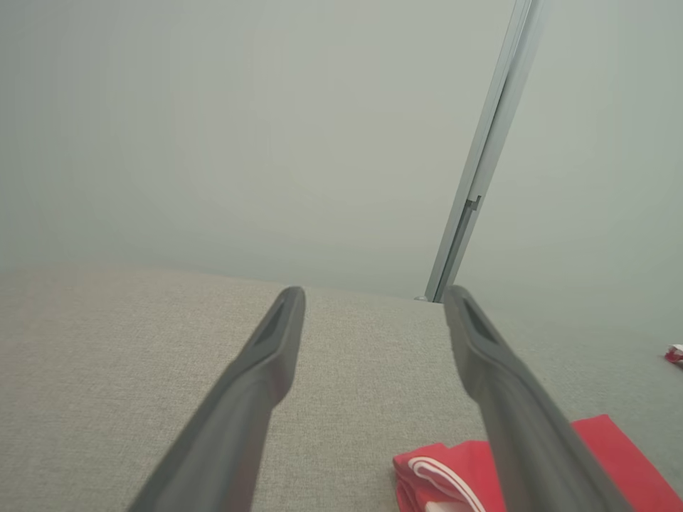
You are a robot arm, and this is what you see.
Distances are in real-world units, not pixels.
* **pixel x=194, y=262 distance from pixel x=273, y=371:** 69.9 cm
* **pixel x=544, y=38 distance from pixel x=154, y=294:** 79.3 cm
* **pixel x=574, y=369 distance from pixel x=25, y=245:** 92.4 cm
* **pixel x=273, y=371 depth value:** 7.8 cm
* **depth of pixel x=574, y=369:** 38.3 cm
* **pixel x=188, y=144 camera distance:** 64.3 cm
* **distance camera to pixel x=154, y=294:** 40.6 cm
